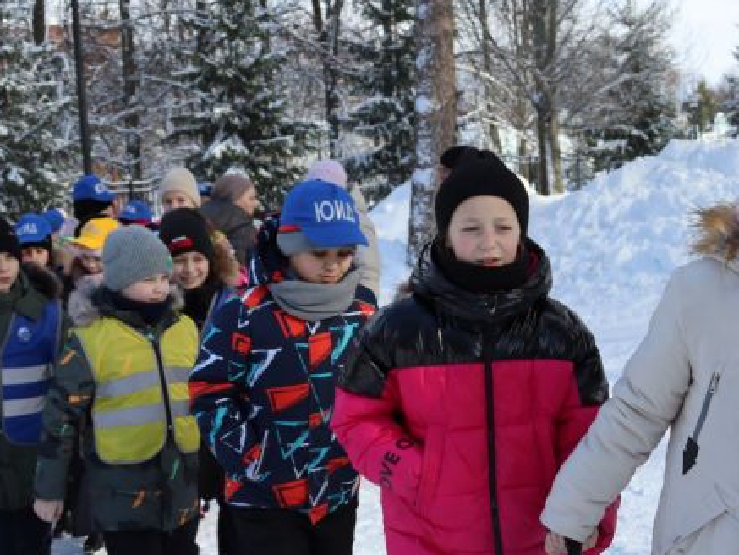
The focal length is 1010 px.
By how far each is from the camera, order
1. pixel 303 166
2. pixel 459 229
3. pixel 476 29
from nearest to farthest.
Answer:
pixel 459 229 < pixel 303 166 < pixel 476 29

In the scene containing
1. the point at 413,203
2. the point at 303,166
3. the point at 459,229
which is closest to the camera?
the point at 459,229

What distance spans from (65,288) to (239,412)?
10.5 feet

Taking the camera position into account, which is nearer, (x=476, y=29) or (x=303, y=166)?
(x=303, y=166)

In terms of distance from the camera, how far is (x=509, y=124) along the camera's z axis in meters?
29.3

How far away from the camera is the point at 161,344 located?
12.8ft

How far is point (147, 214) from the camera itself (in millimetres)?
8123

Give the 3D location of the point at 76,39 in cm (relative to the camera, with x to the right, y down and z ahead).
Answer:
(-525, -426, 1812)

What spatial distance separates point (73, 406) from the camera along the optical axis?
377 cm

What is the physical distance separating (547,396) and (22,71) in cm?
2102

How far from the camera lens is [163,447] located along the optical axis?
12.7 feet

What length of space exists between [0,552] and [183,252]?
1517 millimetres

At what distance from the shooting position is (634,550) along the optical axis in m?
5.00

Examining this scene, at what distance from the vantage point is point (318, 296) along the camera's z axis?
328cm

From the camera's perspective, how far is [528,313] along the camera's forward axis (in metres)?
2.67

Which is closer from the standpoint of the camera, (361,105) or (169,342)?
(169,342)

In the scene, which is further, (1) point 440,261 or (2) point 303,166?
(2) point 303,166

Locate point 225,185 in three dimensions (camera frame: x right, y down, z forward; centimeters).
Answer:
(-99, -63, 694)

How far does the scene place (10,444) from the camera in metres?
4.24

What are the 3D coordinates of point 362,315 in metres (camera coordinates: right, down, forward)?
(-0.02, 0.13, 3.43)

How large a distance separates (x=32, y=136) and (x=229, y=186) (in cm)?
1627

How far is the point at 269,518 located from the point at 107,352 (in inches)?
40.0

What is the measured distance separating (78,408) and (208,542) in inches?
89.6
